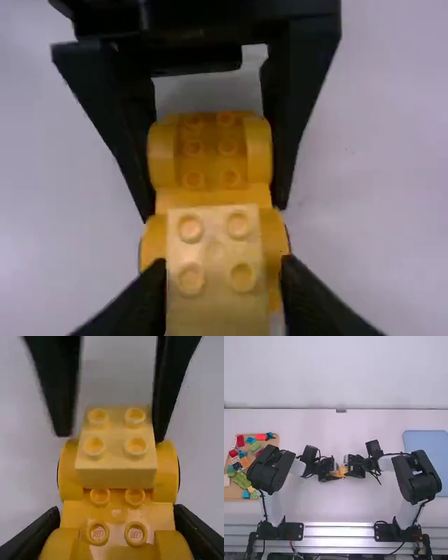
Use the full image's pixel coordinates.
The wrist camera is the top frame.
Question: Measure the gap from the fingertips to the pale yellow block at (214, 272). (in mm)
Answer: 8 mm

